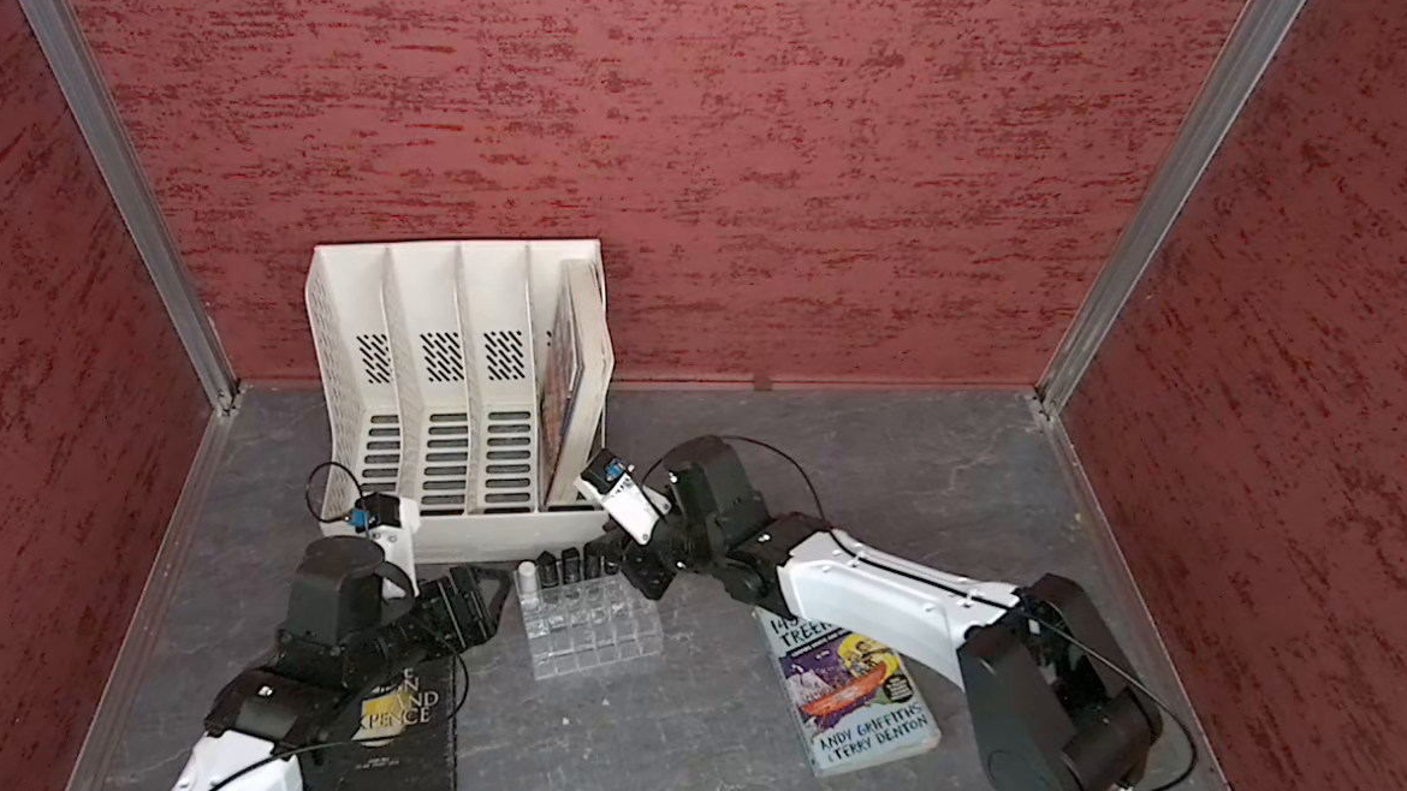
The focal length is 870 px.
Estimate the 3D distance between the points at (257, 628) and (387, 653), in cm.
40.5
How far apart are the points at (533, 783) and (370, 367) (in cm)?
57.1
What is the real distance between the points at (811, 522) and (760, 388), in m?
0.582
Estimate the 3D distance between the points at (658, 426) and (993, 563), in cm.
45.8
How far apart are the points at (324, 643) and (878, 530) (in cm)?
71.9
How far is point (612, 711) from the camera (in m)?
0.933
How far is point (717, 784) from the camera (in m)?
0.883
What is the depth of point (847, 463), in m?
1.159
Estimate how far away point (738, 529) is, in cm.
74.2
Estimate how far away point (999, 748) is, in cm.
52.6
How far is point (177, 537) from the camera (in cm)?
113.1
